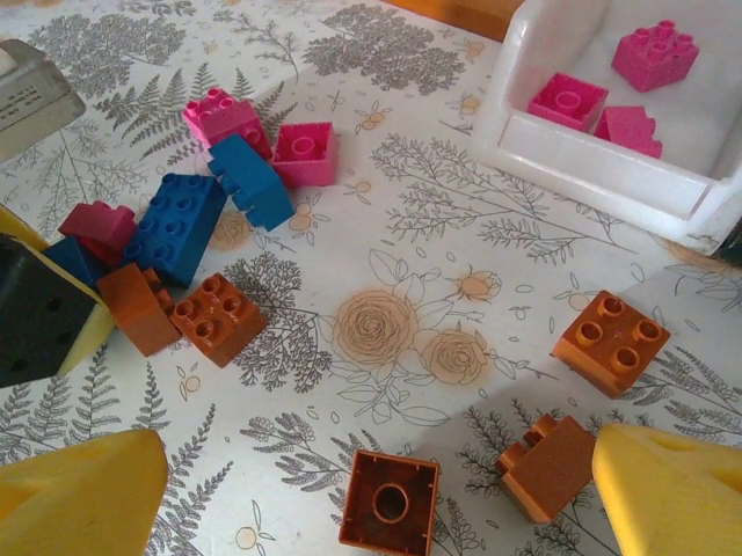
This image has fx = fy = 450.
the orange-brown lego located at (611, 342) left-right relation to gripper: Right.
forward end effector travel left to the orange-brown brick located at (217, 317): 4.4 in.
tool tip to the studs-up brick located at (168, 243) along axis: 6.0 in.
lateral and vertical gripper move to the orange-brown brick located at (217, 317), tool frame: 2.8 in to the left and 1.3 in down.
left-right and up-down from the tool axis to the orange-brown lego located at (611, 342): 3.8 in to the right and 1.2 in down.
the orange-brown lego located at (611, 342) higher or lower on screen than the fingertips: Higher.
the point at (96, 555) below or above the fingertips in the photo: Below.
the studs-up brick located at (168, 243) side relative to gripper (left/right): Left.
